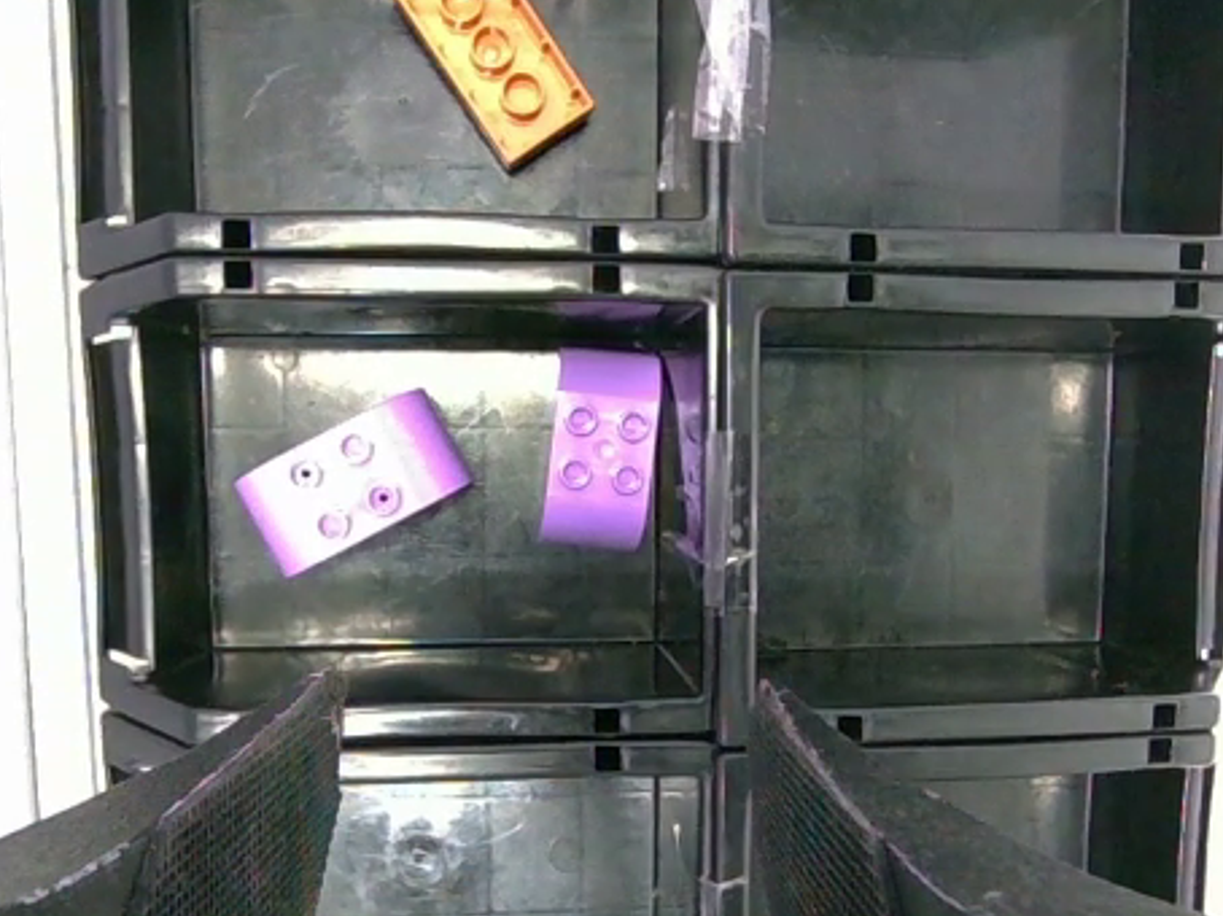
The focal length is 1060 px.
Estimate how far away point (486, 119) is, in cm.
31.4
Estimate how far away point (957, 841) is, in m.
0.089
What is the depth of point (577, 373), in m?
0.315
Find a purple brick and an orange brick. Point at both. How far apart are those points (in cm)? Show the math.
Purple brick: pixel (338, 488), depth: about 29.5 cm
Orange brick: pixel (494, 49), depth: about 31.5 cm
Offset across the image: about 14.0 cm
Depth offset = 31.5 - 29.5 = 2.0 cm
Straight-line distance = sqrt(offset across the image^2 + depth offset^2) = sqrt(14.0^2 + 2.0^2) = 14.1 cm
